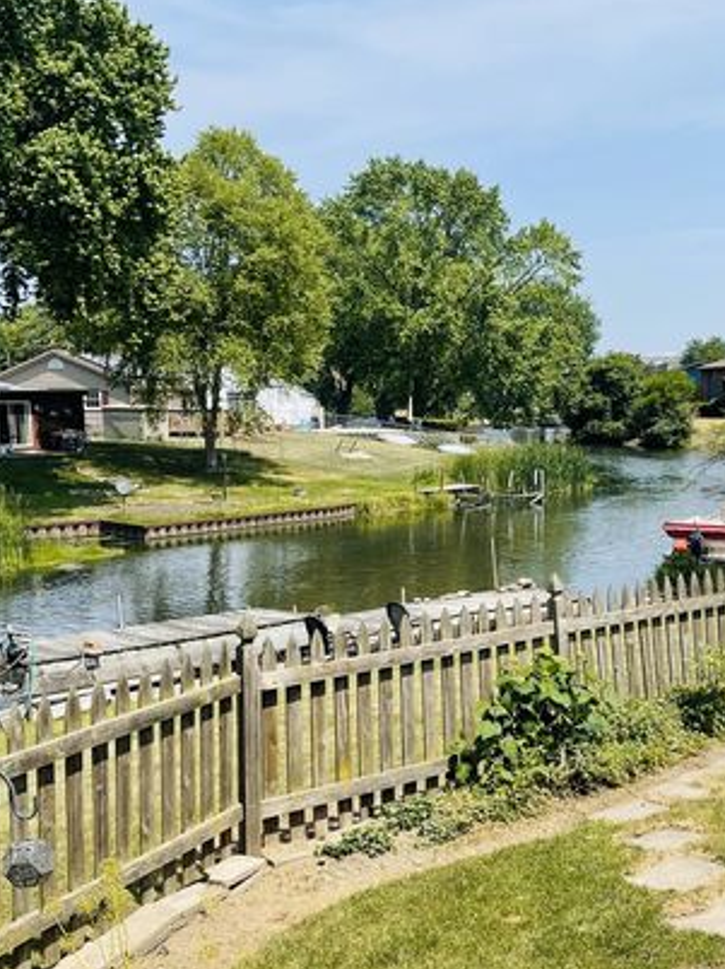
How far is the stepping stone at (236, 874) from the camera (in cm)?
656.2
